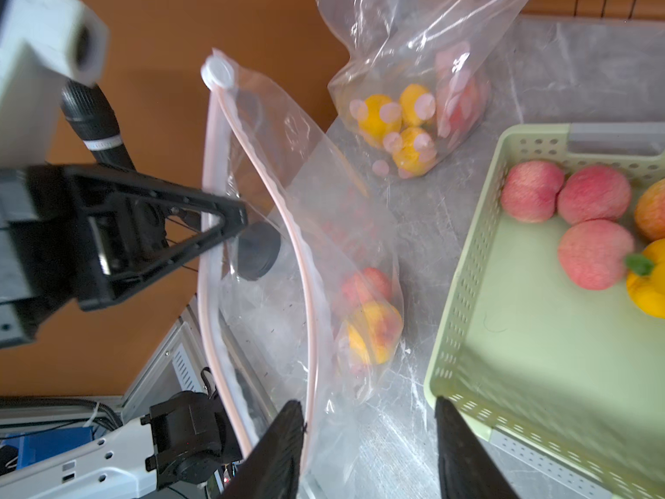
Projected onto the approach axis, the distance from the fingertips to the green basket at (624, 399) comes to 12.4 centimeters.
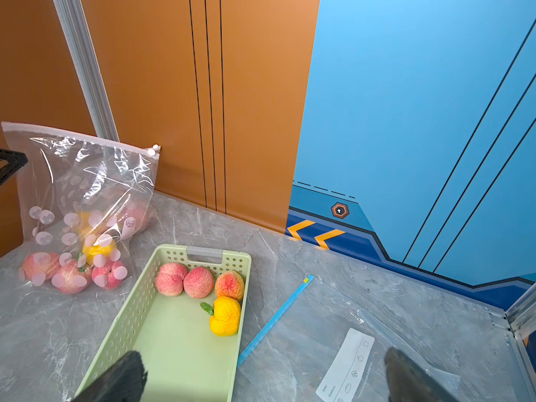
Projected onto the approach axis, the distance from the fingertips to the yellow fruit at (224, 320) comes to 27.9 centimeters.
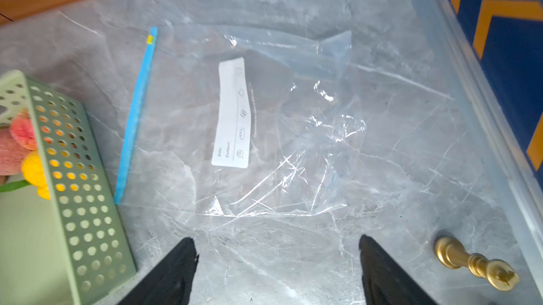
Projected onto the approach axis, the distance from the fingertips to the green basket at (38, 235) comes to 13.8 centimeters.
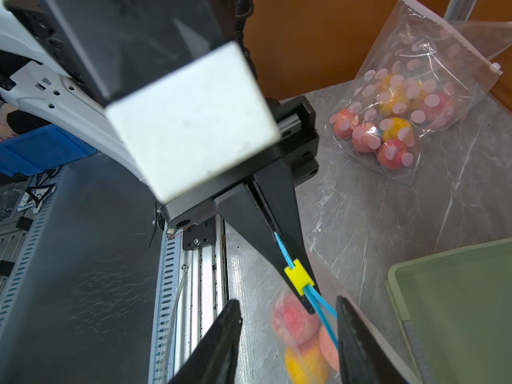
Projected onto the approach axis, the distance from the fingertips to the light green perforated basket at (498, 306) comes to 16.4 centimeters.
